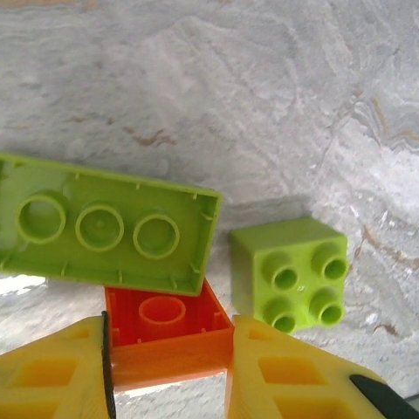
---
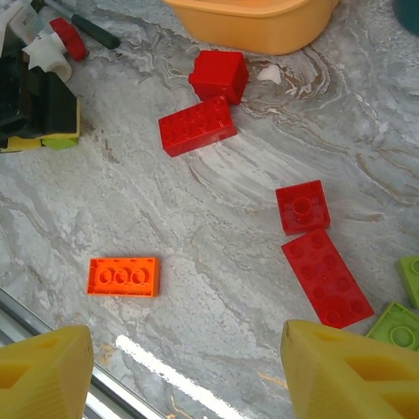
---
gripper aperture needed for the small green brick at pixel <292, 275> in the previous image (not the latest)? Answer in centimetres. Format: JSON {"estimate_cm": 3.5}
